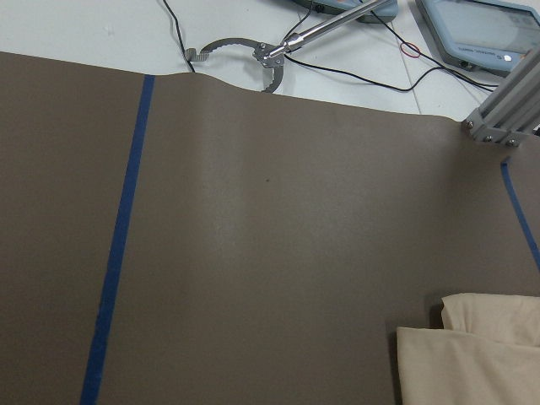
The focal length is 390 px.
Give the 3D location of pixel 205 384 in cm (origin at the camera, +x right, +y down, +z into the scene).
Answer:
(-4.4, 12.1, 26.4)

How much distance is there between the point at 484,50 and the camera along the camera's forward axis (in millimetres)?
728

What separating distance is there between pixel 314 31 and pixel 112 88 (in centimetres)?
36.9

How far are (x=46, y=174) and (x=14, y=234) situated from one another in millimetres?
56

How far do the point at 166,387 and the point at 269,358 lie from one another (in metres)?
0.073

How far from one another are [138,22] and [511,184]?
0.556 metres

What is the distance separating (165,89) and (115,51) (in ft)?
0.720

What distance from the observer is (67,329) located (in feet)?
0.859

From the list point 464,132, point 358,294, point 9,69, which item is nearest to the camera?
point 358,294

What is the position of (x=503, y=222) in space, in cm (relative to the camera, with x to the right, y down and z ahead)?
(24.3, 1.8, 40.8)

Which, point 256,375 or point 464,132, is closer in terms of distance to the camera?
point 256,375

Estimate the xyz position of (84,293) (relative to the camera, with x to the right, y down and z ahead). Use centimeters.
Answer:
(-13.1, 6.2, 27.6)

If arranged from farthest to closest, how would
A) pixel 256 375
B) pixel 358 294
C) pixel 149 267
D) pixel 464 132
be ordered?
1. pixel 464 132
2. pixel 358 294
3. pixel 149 267
4. pixel 256 375

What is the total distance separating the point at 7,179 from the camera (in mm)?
306

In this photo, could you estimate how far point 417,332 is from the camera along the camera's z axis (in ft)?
1.051

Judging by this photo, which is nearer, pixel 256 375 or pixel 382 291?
pixel 256 375

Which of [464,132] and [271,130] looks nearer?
[271,130]

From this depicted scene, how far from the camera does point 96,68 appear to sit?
38.6 cm

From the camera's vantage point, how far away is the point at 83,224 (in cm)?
30.2

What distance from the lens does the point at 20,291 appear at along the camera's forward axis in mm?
267

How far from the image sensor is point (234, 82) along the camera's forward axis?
57.5 centimetres

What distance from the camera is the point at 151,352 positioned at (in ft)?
0.875

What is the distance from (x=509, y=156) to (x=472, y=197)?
3.75 inches
